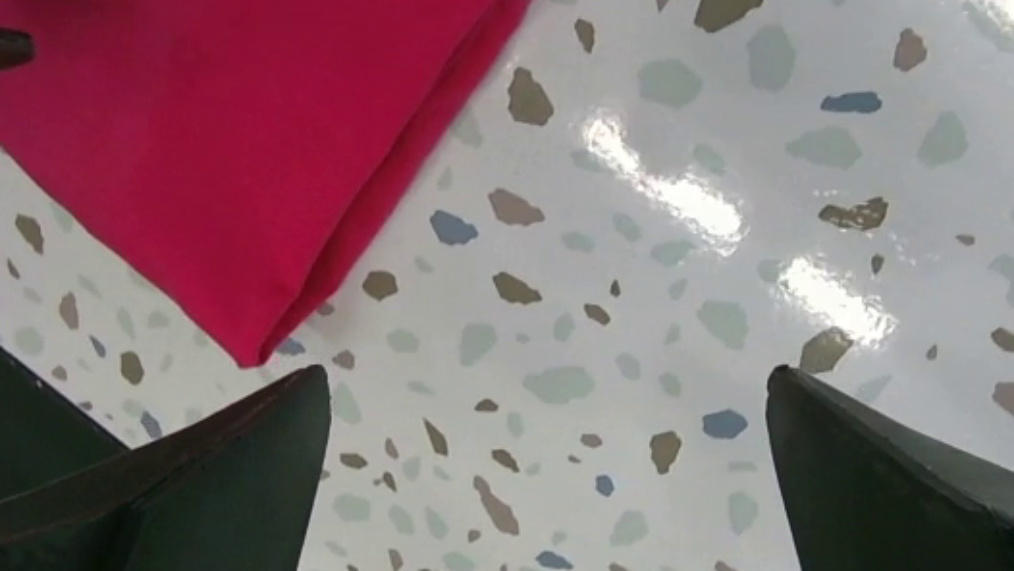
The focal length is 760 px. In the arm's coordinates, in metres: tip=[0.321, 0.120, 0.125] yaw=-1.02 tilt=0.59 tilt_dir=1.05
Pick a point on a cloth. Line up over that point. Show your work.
Cloth: pixel (265, 4)
Going straight down, the gripper lands at: (657, 226)
Offset right in the picture ≈ -0.133 m
Offset up in the picture ≈ 0.070 m
Picture right, in the arm's axes = (cos(yaw), sin(yaw)) = (cos(-1.02), sin(-1.02)) = (0.523, -0.852)
Picture up, in the arm's axes = (-sin(yaw), cos(yaw)) = (0.852, 0.523)
Move = offset right × picture right + offset up × picture up = -0.133 × (0.523, -0.852) + 0.070 × (0.852, 0.523) = (-0.010, 0.150) m
Goal = tip + move = (0.321, 0.120) + (-0.010, 0.150) = (0.311, 0.270) m
Distance to move = √((-0.010)² + 0.150²) = 0.150 m
Already lined up (within 0.02 m)? 0.150 ≥ 0.02, so no
